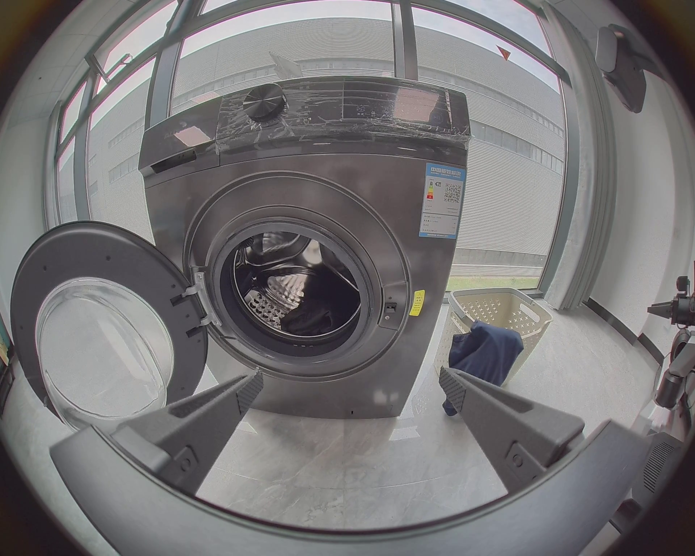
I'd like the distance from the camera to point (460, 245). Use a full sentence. The depth of point (460, 245) is 110.5 cm.
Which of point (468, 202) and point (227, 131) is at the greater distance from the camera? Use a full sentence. Comparing point (227, 131) and point (468, 202), the more distant object is point (468, 202).
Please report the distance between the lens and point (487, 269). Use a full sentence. Along the camera's viewing axis, point (487, 269) is 117.2 cm out.
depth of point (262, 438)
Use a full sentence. The range from the camera to point (262, 438) is 44.9 cm.
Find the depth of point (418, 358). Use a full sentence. From the lens, point (418, 358) is about 38.9 cm away.
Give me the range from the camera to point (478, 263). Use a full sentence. The camera sees point (478, 263) at a depth of 115.3 cm.
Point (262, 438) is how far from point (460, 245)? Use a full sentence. The distance separating point (460, 245) and point (262, 438) is roughly 139.7 cm.
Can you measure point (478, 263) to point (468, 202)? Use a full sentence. distance from point (478, 263) to point (468, 202) is roughly 43.5 cm
